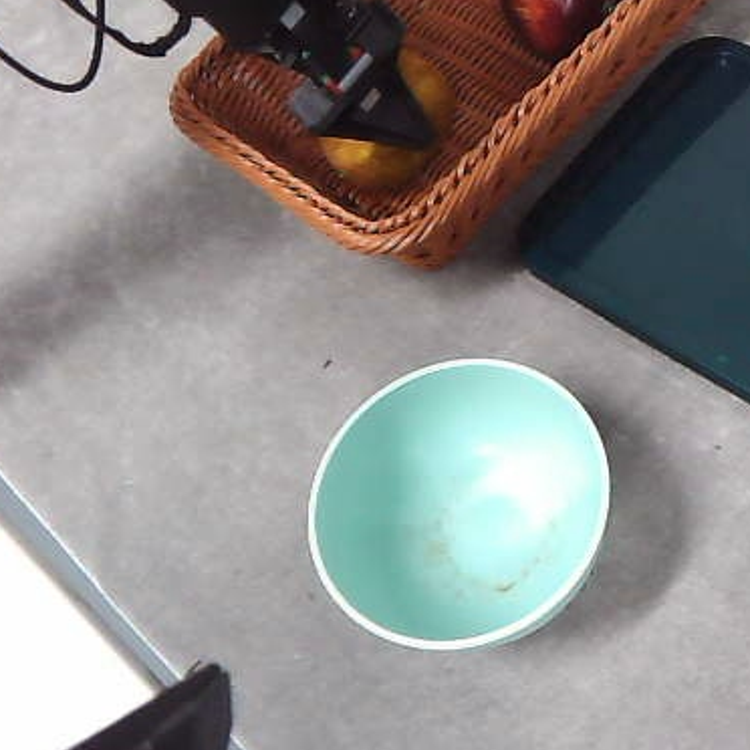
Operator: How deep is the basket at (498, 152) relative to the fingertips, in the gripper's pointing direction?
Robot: 323 mm
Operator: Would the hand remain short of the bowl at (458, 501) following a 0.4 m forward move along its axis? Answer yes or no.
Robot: no
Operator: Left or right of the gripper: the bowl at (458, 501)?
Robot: left
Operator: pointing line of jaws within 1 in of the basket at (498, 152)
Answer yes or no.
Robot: no
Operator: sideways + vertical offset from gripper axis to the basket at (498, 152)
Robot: 2 mm left, 59 mm up
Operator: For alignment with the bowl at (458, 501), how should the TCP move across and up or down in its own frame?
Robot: 21 mm left, 85 mm down
